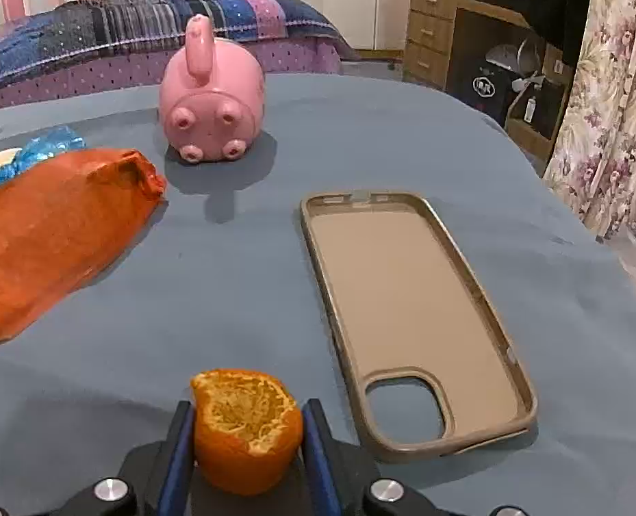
The surface at (x=396, y=78) sits 245.5 centimetres from the camera.
From the lens, the hollowed orange peel seen at (x=247, y=438) is about 9.6 centimetres away.
The depth of the blue-clothed table seen at (x=246, y=277) is 19.2 centimetres.
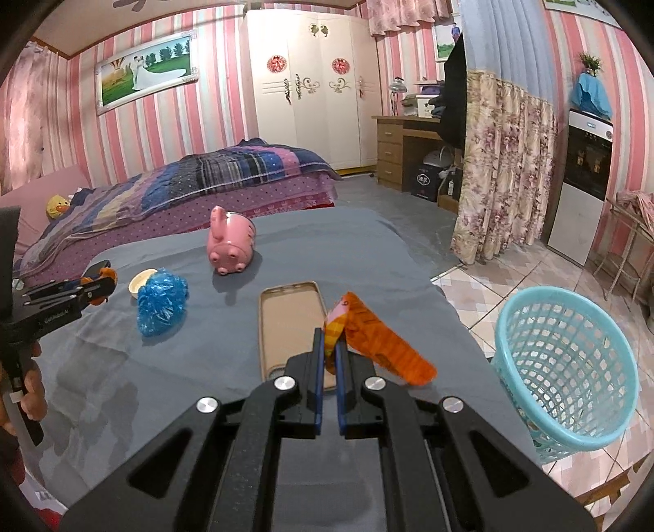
The orange wrapper seen at (x=380, y=340) sits 12.6 centimetres from the camera.
From the lens, the surface at (x=402, y=93) is about 220.5 centimetres away.
The depth of the surface at (x=381, y=59) is 230.1 centimetres.
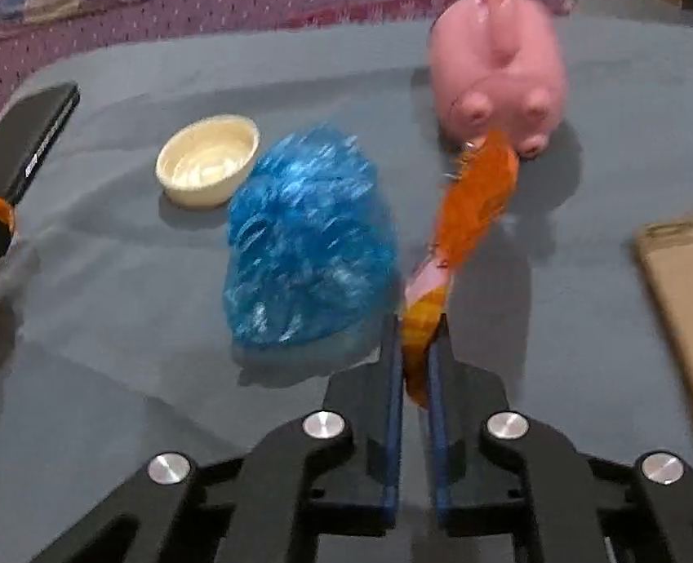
The surface at (x=79, y=180) sits 29.6 centimetres from the camera.
From the lens, the orange wrapper seen at (x=476, y=192) is about 12.1 centimetres away.
The depth of the surface at (x=109, y=460) is 17.2 centimetres.
